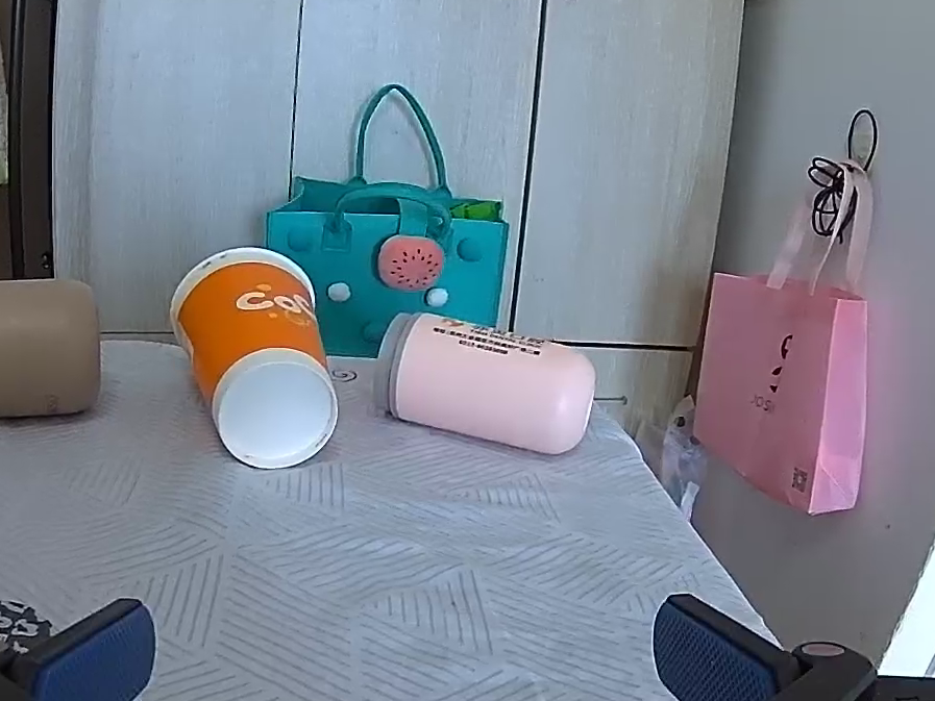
Is it the orange paper cup located at (244, 311) or the teal bag located at (383, 250) that's farther from the camera?
the teal bag

Please check if the pink tumbler located at (458, 377)'s width goes beyond 0.1 m. Answer yes or no.
no

checking depth order, the pink tumbler located at (458, 377) or the pink bag located at (783, 373) nearer the camera?
the pink tumbler

Taking depth into account, what's the distance between the orange paper cup located at (244, 311) and the pink tumbler located at (458, 377) (m)?
0.116 m

